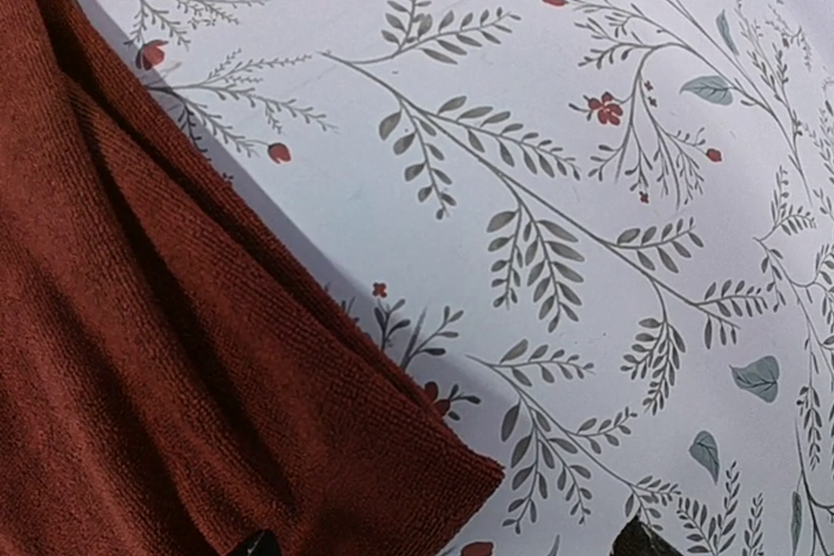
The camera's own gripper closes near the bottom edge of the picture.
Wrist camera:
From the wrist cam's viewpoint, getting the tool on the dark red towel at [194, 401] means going up.
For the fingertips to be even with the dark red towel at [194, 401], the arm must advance 2cm.
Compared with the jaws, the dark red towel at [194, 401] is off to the left.
